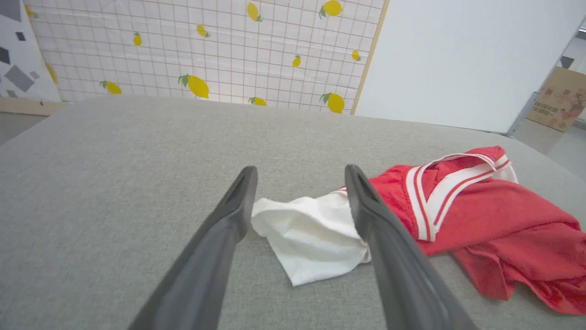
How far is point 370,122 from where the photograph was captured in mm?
476

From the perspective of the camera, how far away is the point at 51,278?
15.5 cm

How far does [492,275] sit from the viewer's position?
0.191 m

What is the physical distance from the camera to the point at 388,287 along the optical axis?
0.060 meters

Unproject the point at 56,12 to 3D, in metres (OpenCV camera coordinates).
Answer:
(-0.813, -0.497, 0.714)

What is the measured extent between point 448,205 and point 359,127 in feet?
0.759

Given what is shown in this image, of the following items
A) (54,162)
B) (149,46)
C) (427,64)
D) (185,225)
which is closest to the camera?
(185,225)

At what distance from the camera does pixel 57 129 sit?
305 millimetres

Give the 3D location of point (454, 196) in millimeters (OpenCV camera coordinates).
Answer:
(178, 44, 238)

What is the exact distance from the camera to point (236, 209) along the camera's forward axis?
80mm

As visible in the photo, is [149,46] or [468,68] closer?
[149,46]

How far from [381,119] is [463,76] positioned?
1021mm

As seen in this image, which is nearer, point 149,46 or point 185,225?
point 185,225

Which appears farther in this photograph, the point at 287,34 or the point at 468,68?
the point at 468,68

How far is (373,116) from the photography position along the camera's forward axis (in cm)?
124.6

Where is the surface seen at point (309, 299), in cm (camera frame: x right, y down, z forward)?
(1.4, 11.4, 17.3)

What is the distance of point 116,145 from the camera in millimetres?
283

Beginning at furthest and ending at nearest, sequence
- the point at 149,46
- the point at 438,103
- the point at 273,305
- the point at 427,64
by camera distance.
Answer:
the point at 438,103, the point at 427,64, the point at 149,46, the point at 273,305

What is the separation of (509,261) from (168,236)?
31.9 centimetres

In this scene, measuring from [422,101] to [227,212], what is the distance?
1.403 m

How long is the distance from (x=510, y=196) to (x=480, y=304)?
12.1cm

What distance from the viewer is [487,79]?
1168 millimetres

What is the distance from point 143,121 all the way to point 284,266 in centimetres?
30.7
